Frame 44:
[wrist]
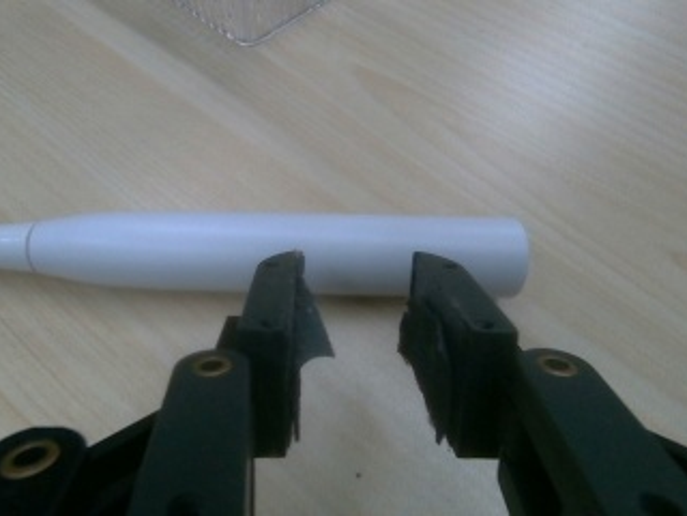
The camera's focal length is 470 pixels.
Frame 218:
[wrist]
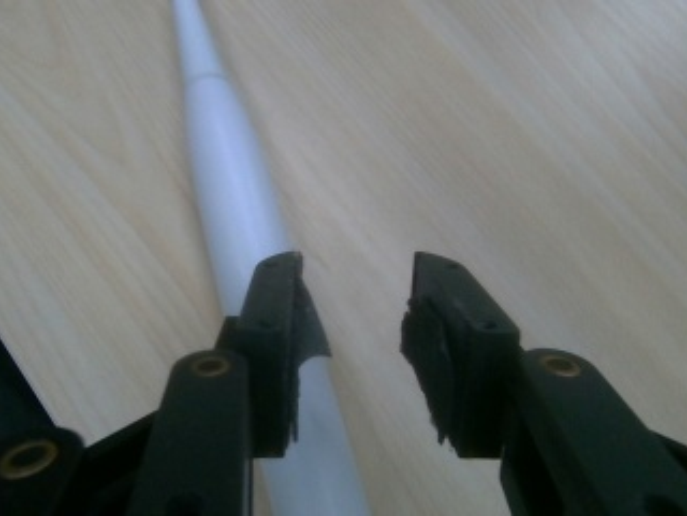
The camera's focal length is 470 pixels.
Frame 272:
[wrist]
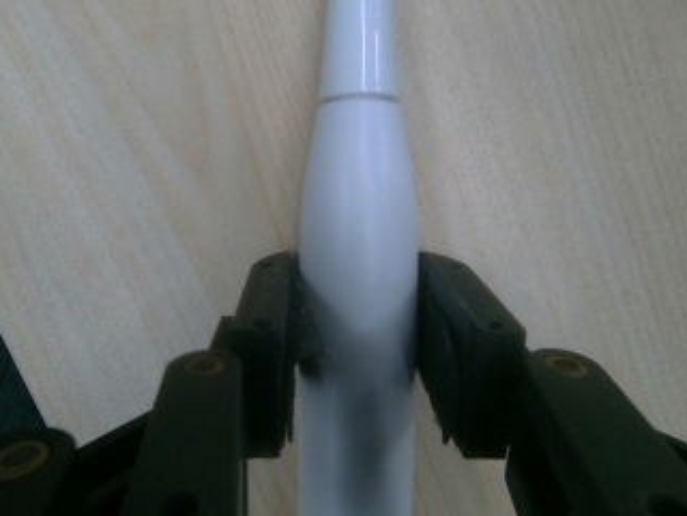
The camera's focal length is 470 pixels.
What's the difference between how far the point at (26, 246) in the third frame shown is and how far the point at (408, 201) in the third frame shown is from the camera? 0.9 inches
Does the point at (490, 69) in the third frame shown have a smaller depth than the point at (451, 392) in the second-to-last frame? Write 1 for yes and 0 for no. 0
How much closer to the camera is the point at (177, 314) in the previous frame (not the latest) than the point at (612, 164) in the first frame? 2.0 inches
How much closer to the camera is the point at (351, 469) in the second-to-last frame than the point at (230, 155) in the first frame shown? 2.3 inches
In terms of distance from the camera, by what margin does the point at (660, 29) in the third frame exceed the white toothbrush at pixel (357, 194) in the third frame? 1.0 inches
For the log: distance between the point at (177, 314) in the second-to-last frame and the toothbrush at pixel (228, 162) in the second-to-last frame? 2.1 inches
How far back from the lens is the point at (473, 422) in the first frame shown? 3.0 inches
